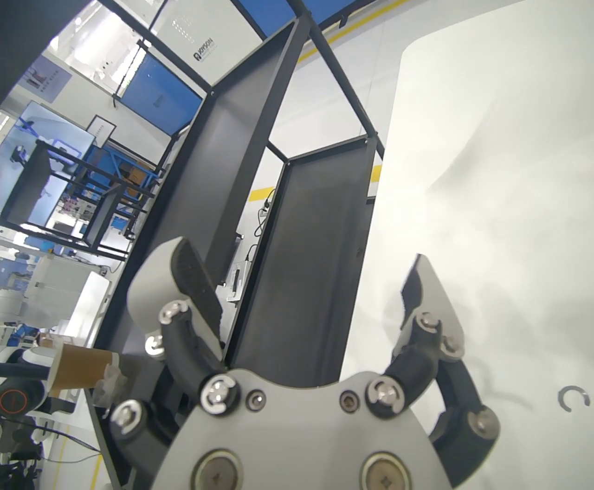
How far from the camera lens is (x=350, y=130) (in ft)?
4.22

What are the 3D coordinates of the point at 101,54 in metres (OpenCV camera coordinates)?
(-2.784, -2.615, 2.740)

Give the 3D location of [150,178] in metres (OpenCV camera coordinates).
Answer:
(-2.275, -0.983, 3.225)

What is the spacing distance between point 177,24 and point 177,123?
1486 millimetres

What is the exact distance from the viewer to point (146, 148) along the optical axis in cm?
338.5

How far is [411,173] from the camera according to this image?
0.27 meters

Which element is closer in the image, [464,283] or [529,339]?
[529,339]

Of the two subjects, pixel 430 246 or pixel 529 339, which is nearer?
pixel 529 339

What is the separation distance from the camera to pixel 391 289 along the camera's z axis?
9.09 inches

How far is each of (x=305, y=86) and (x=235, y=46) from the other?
3.683ft

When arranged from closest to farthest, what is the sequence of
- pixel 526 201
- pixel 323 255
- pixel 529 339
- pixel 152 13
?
pixel 529 339 < pixel 526 201 < pixel 323 255 < pixel 152 13

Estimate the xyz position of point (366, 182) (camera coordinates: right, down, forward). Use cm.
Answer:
(18.5, -17.8, 63.5)

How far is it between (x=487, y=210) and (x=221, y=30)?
2.96 meters

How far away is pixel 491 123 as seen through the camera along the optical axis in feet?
0.74

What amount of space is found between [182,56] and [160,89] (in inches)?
28.41

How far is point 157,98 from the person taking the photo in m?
3.02

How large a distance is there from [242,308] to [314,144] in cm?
114.2

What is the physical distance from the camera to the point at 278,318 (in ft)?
2.13

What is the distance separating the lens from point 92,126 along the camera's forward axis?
2671 millimetres

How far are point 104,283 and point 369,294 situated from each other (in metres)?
1.58

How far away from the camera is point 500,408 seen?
0.15m

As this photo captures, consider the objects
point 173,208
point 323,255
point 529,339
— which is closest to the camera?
point 529,339

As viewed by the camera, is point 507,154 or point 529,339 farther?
point 507,154
